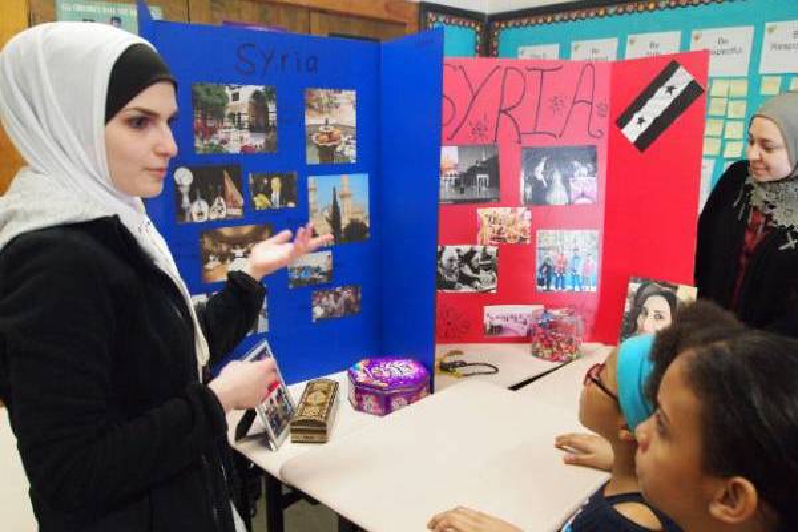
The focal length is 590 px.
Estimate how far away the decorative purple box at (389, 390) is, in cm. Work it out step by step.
Edge pixels: (349, 386), (429, 386)
Physical size ≈ 21.0 cm
Size in pixels = 429 - 349 = 80 px
Distance from the camera = focal length * physical size / size in pixels = 590 * 21.0 / 80 = 154.9 cm
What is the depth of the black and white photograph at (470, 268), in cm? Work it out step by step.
Edge pixels: (436, 268), (497, 268)
Physical size ≈ 20.9 cm
Size in pixels = 497 - 436 = 61 px
Distance from the camera = focal length * physical size / size in pixels = 590 * 20.9 / 61 = 202.1 cm
